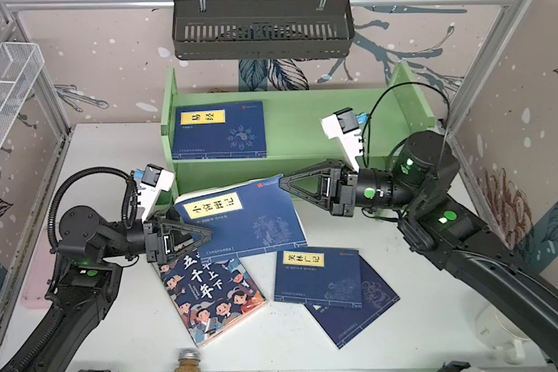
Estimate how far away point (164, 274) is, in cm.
90.2
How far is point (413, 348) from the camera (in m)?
0.820
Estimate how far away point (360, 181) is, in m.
0.571
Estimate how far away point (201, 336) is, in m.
0.816
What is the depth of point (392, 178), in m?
0.572
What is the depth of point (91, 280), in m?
0.606
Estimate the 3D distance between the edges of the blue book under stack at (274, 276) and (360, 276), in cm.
18.9
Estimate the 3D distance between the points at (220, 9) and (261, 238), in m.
0.573
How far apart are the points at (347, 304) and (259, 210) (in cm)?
38.7
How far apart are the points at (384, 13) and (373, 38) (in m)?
0.069
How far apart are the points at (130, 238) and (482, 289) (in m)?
0.486
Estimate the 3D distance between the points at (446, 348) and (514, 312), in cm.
42.1
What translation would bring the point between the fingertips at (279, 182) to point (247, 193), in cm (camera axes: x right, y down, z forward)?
-4.7, 1.8, 2.0
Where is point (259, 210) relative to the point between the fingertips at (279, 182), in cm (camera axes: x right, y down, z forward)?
-2.9, 4.4, 1.8
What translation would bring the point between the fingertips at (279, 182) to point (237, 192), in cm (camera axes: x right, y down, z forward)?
-6.3, 1.6, 2.0
